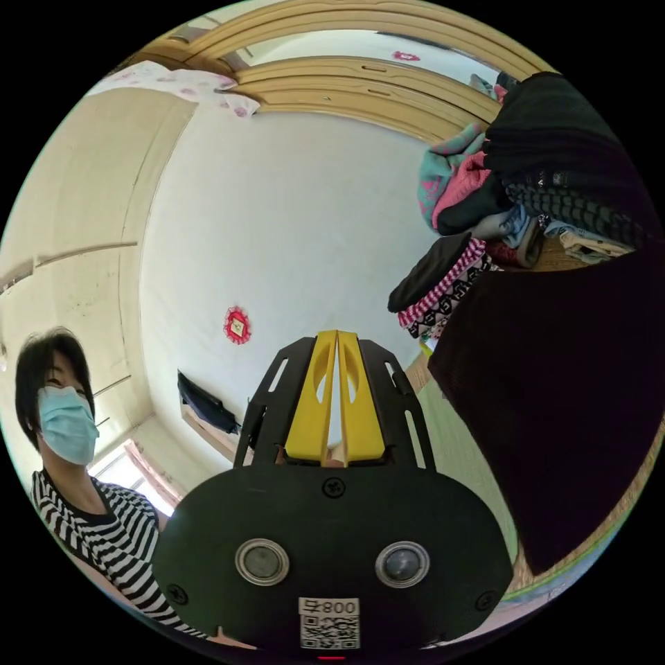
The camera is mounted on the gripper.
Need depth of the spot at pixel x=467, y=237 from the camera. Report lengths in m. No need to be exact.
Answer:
Close to 0.45 metres.
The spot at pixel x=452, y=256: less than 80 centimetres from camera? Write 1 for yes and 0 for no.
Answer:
1
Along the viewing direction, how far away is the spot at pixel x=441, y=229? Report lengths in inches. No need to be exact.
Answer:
Roughly 26 inches from the viewpoint.
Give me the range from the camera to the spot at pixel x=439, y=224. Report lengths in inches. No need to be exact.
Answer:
Its depth is about 26 inches.
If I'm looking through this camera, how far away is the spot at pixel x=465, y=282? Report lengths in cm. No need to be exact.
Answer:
50 centimetres.
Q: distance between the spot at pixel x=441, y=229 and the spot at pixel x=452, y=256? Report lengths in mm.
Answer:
I get 295 millimetres.
